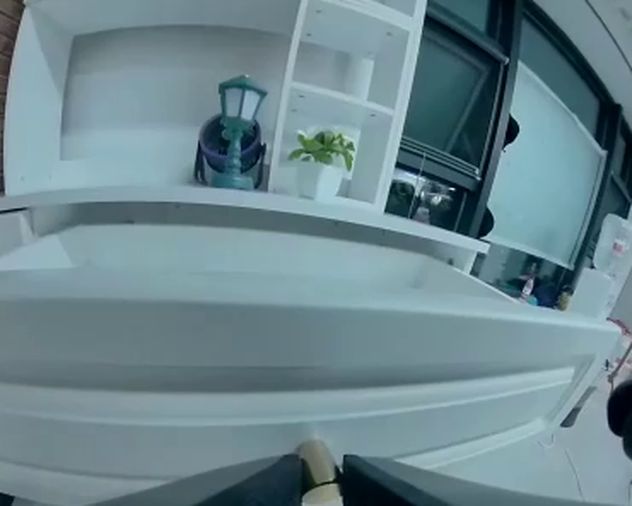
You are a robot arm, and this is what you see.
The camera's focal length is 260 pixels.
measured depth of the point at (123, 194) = 9.3 inches
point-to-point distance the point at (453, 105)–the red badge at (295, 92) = Can't see any red badge
